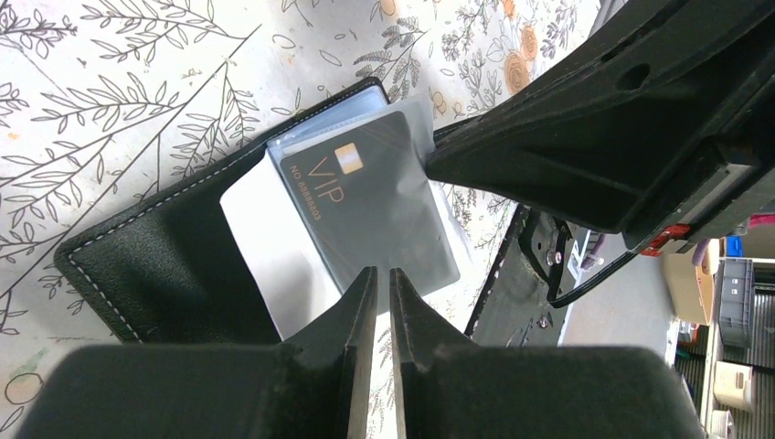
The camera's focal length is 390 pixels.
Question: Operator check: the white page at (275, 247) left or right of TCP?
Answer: My answer: left.

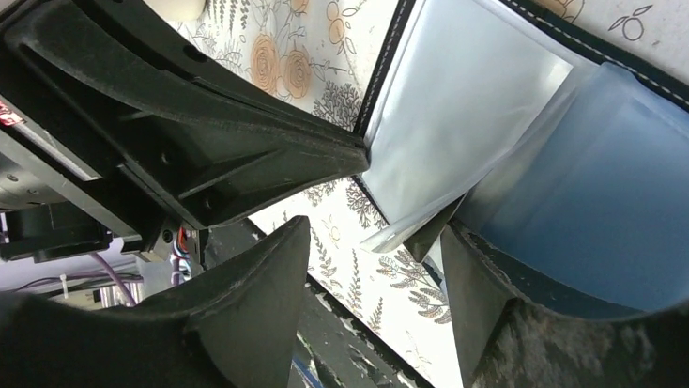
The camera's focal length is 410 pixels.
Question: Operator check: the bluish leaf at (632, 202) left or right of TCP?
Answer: My answer: right.

